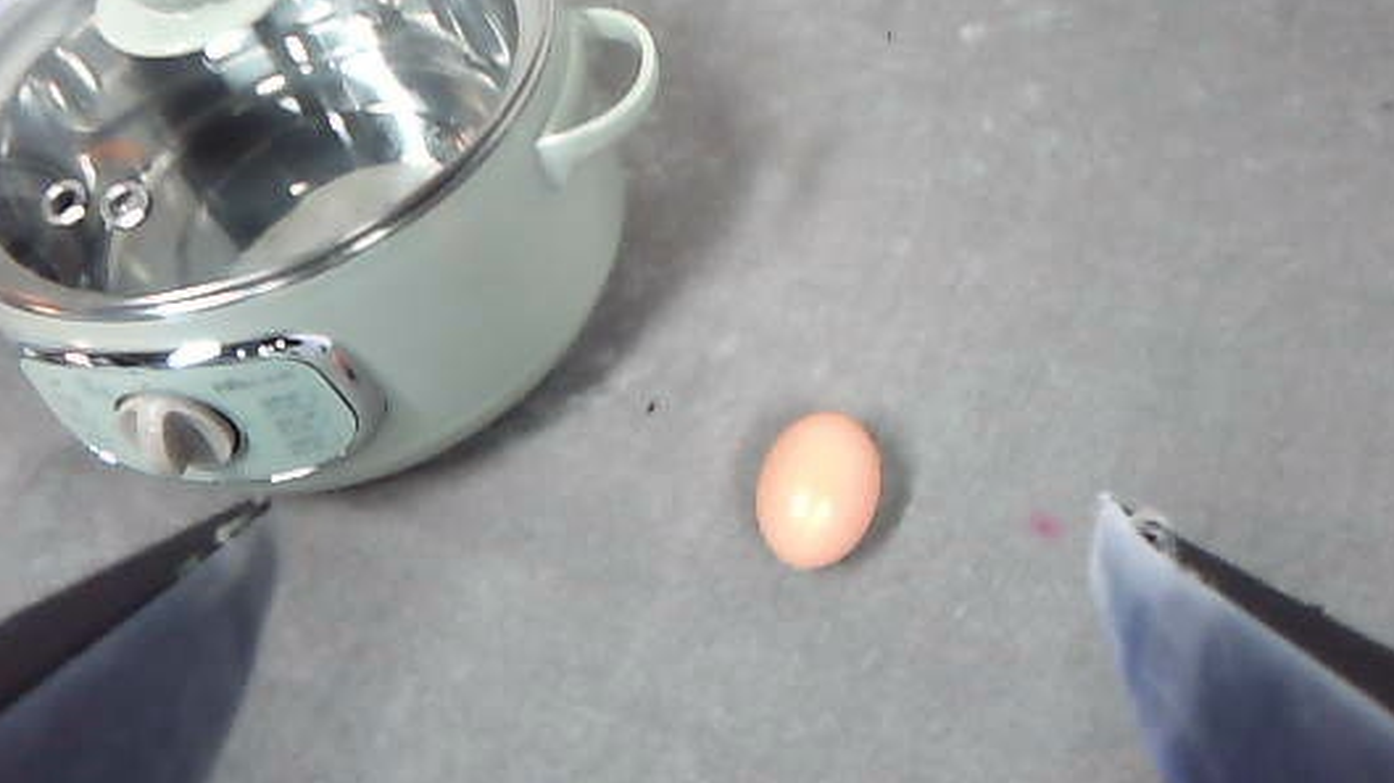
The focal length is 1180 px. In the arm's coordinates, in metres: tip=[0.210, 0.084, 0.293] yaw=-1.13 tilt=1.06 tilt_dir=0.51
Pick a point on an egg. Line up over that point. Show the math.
Egg: at (818, 489)
Spot straight below the gripper: below the image
Offset right in the image ≈ 0.010 m
Offset up in the image ≈ 0.145 m
Image right, in the arm's axes = (cos(yaw), sin(yaw)) = (cos(-1.13), sin(-1.13)) = (0.427, -0.904)
Image up, in the arm's axes = (-sin(yaw), cos(yaw)) = (0.904, 0.427)
Move = offset right × image right + offset up × image up = 0.010 × (0.427, -0.904) + 0.145 × (0.904, 0.427) = (0.135, 0.053) m
Goal = tip + move = (0.210, 0.084) + (0.135, 0.053) = (0.345, 0.137) m
Distance to move = √(0.135² + 0.053²) = 0.145 m
Lined up already (within 0.02 m)? 0.145 ≥ 0.02, so no
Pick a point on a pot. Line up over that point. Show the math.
Pot: at (470, 320)
Spot straight below the gripper: below the image
Offset right in the image ≈ -0.109 m
Offset up in the image ≈ 0.196 m
Image right, in the arm's axes = (cos(yaw), sin(yaw)) = (cos(-1.13), sin(-1.13)) = (0.427, -0.904)
Image up, in the arm's axes = (-sin(yaw), cos(yaw)) = (0.904, 0.427)
Move = offset right × image right + offset up × image up = -0.109 × (0.427, -0.904) + 0.196 × (0.904, 0.427) = (0.131, 0.182) m
Goal = tip + move = (0.210, 0.084) + (0.131, 0.182) = (0.341, 0.266) m
Distance to move = √(0.131² + 0.182²) = 0.224 m
Lined up already (within 0.02 m)? 0.224 ≥ 0.02, so no
